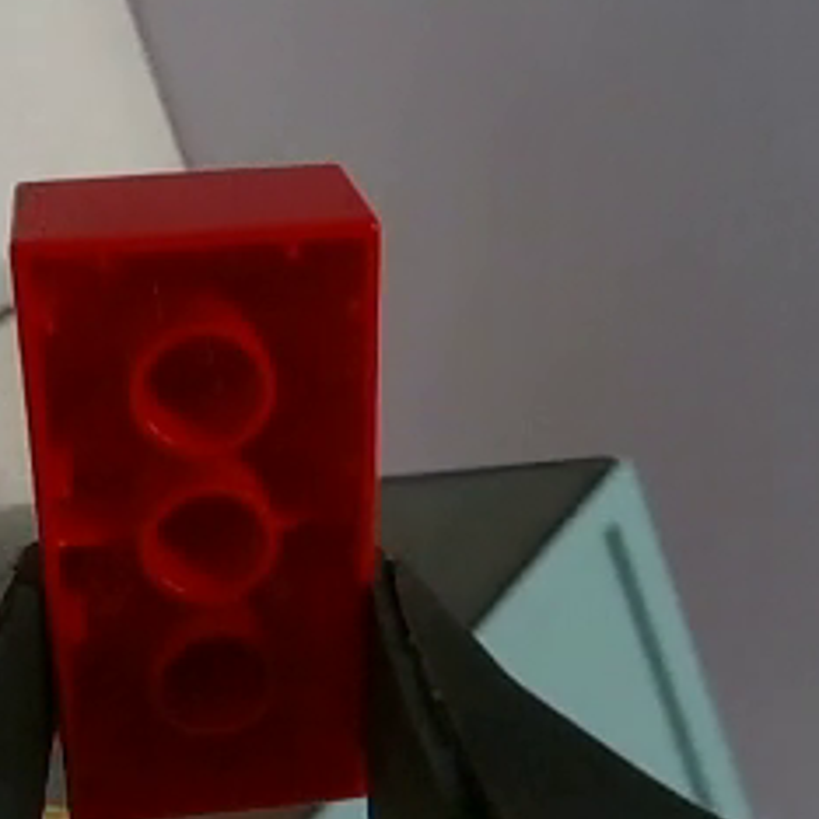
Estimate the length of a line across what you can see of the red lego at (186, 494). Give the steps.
Physical size ≈ 3.1 cm
Edge pixels: (37, 506), (376, 480)
Apparent size = √((376 − 37)² + (506 − 480)²) = 340 px
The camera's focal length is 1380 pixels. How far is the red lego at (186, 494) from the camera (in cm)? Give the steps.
Depth = focal length × physical size ÷ apparent size = 1380 × 3.1 ÷ 340 = 12.6 cm
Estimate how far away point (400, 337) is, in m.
0.514
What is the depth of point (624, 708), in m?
0.301
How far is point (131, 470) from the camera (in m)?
0.123
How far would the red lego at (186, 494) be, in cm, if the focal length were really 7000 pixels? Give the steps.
Depth = focal length × physical size ÷ apparent size = 7000 × 3.1 ÷ 340 = 63.8 cm
